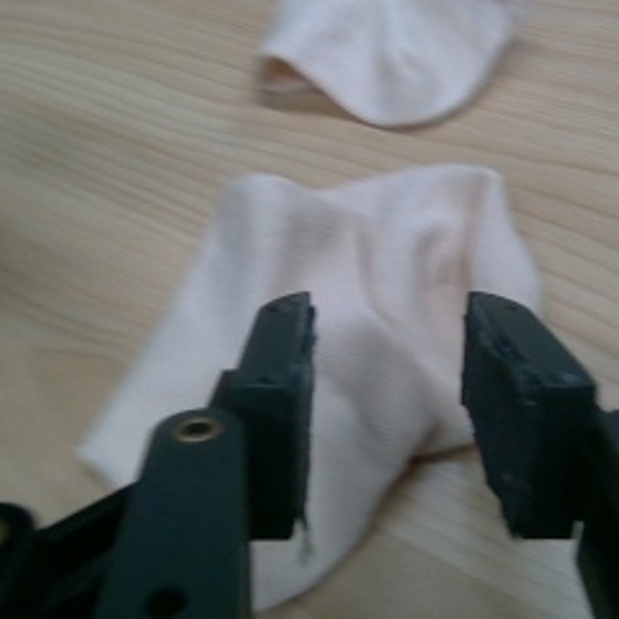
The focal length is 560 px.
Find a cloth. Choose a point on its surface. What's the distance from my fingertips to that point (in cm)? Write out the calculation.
Where the fingertips would meet: pixel (388, 341), depth ≈ 11.2 cm
Cloth: pixel (401, 58), depth ≈ 19.2 cm
Forward = object depth − fingertip depth = 19.2 − 11.2 = 8.0 cm
Right of the fingertips ≈ 1.1 cm
Down from the fingertips ≈ -9.3 cm
Straight-line distance = √(forward² + right² + down²) = √(8.0² + 1.1² + (-9.3)²) = 12.3 cm
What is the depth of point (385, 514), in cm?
12.5
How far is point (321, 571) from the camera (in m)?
0.12
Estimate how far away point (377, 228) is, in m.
0.16
